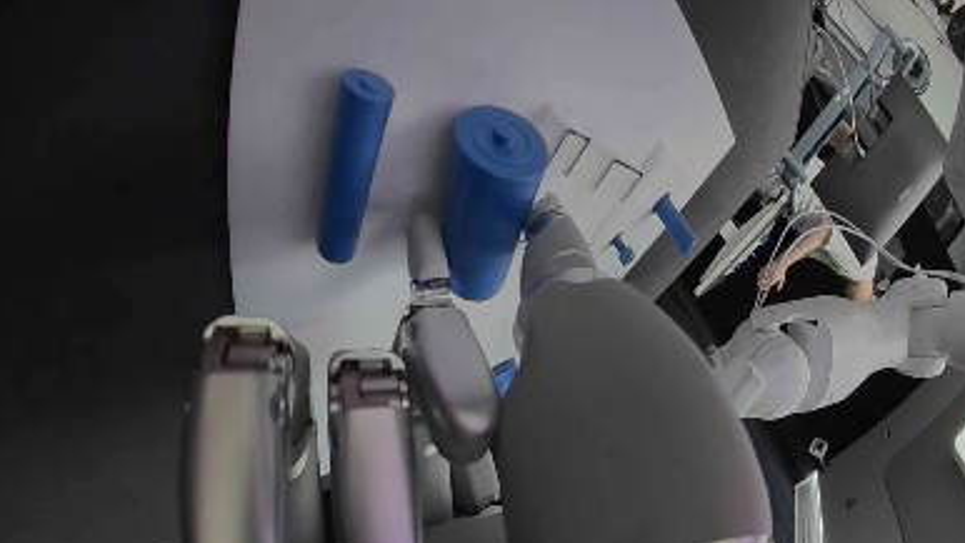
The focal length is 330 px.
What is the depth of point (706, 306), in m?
2.373
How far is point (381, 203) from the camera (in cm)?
11.7
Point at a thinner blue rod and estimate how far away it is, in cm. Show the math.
Location: (353, 166)
Edges: (333, 260), (370, 74)
Apparent span = √((370 − 333)² + (260 − 74)²) = 190 px
Real span ≈ 4.8 cm
Depth = focal length × real span ÷ apparent span = 330 × 4.8 ÷ 190 = 8.3 cm
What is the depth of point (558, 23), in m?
0.101
